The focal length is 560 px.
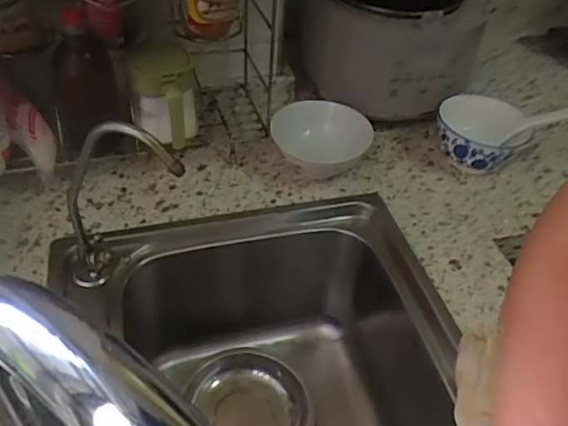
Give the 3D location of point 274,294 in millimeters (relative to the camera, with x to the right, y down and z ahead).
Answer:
(-12, 110, 751)

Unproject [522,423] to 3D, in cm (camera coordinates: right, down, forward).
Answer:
(14.3, 12.6, 33.6)

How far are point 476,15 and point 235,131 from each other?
0.376 meters

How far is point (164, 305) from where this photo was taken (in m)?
0.688

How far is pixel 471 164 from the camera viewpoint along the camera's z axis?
74.8cm

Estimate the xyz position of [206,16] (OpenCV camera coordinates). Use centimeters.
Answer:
(-8.7, -22.0, 62.7)

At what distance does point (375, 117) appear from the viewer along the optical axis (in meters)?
0.804

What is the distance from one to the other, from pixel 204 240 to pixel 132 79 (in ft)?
0.669

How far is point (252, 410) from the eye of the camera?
0.721m

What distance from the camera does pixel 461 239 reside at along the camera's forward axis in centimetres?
68.1

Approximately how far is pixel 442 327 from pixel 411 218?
0.556ft

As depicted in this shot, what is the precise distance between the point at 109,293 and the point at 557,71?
2.863ft

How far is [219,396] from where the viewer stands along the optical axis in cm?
71.2

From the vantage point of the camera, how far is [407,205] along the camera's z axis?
71.8 centimetres

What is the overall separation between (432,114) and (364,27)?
0.164 m

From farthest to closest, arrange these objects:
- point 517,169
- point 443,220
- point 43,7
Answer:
point 517,169 > point 443,220 > point 43,7

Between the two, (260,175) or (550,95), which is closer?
(260,175)

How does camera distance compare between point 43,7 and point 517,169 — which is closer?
point 43,7

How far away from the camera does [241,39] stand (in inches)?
29.59

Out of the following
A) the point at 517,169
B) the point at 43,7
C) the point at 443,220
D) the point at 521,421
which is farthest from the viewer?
the point at 517,169

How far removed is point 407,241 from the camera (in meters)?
0.670

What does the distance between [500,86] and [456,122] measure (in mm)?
255
